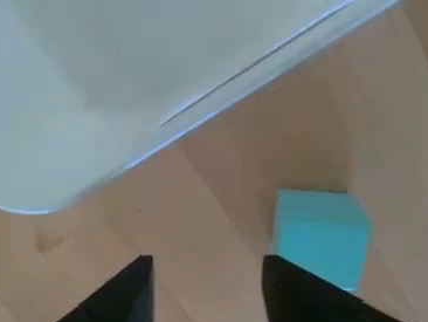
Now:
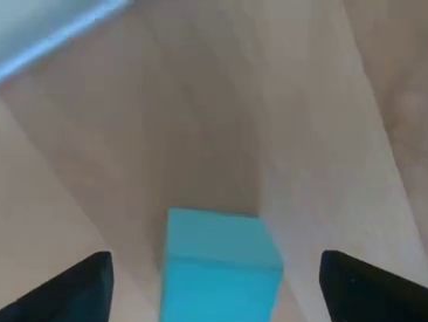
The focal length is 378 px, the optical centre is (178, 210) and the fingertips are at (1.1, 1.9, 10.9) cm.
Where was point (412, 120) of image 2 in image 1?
out of view
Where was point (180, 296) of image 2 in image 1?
[291, 245]
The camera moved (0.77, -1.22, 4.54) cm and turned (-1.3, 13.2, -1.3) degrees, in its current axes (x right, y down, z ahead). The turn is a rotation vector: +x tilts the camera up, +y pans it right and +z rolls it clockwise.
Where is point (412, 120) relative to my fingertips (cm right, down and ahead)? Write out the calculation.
In image 1: out of view, so can't triangulate
Depth ~ 10.9 cm
Right of the camera = (x - centre x) * depth / focal length = (412 - 178) * 10.9 / 378 = 6.7 cm
Down from the camera = (y - centre y) * depth / focal length = (120 - 210) * 10.9 / 378 = -2.6 cm
From the fingertips = (right, down, depth) - fingertips = (6.7, -2.6, 10.9) - (1.1, 1.9, 10.9) = (5.6, -4.5, 0.0) cm
Between the fingers? no
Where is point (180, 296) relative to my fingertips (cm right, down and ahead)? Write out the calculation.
In image 1: (291, 245)
Lens distortion: small
Corrected for the turn = (291, 245) rotated by (1.3, -13.2, 1.3) degrees = (200, 237)
Parallax in y = 237 - 296 = -59 px
Pixels from centre = 237 - 210 = 27 px
Depth = (focal length * move down - pixels from centre * move ahead) / parallax = (378 * (-1.22) - 27 * 4.54) / (-59) = (-461.16 - 122.58) / (-59) = -583.74 / (-59) = 9.9 cm
Right of the camera = (x - centre x) * depth / focal length = (180 - 178) * 9.9 / 378 = 0.1 cm
Down from the camera = (y - centre y) * depth / focal length = (296 - 210) * 9.9 / 378 = 2.3 cm
From the fingertips = (right, down, depth) - fingertips = (0.1, 2.3, 9.9) - (1.1, 1.9, 10.9) = (-1.0, 0.4, -1.0) cm
Between the fingers? yes
